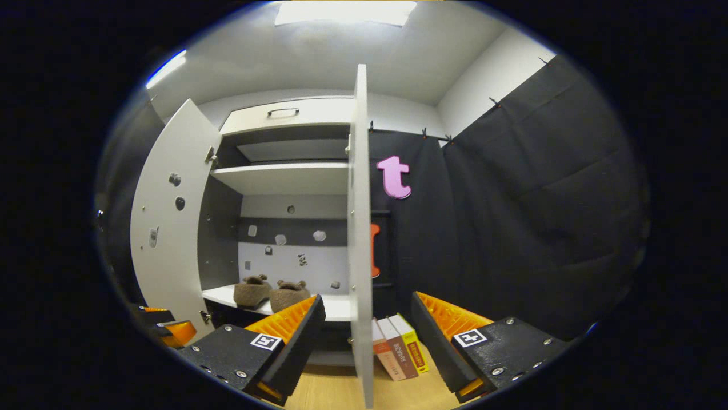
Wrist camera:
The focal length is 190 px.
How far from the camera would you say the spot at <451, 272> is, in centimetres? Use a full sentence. The distance between the lens and the spot at <451, 272> is 85.0 cm.
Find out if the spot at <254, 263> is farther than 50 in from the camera no
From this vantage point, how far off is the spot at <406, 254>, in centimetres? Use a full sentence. Relative to the camera, the spot at <406, 254> sits at a depth of 88.0 cm.
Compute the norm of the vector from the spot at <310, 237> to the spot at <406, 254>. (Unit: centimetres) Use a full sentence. distance from the spot at <310, 237> to the spot at <406, 254> is roughly 48.6 cm
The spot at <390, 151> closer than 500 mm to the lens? no
